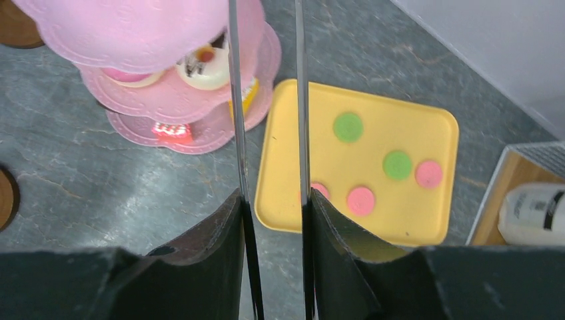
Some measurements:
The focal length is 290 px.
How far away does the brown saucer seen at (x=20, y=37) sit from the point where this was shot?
Approximately 375 mm.
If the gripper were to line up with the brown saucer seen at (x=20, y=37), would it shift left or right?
Left.
